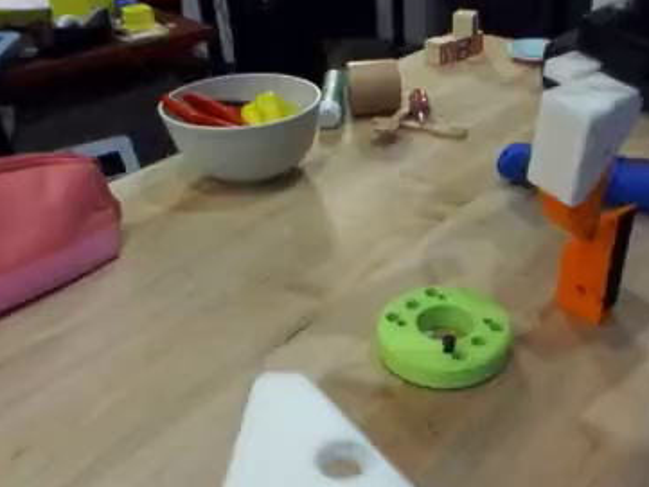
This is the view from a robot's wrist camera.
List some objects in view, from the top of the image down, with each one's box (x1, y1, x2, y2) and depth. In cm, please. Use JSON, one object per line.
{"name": "yellow box", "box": [120, 4, 158, 34], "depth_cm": 149.4}
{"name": "wooden block", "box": [451, 9, 480, 40], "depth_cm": 94.7}
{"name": "wooden block", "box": [424, 34, 457, 66], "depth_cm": 93.8}
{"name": "brown cardboard roll", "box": [347, 59, 403, 117], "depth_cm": 75.5}
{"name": "white bowl", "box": [158, 74, 320, 182], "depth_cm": 59.8}
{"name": "red chili pepper", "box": [182, 93, 244, 126], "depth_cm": 65.1}
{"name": "red chili pepper", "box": [160, 95, 234, 128], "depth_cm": 62.8}
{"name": "green round disc", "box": [378, 286, 512, 390], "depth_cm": 44.2}

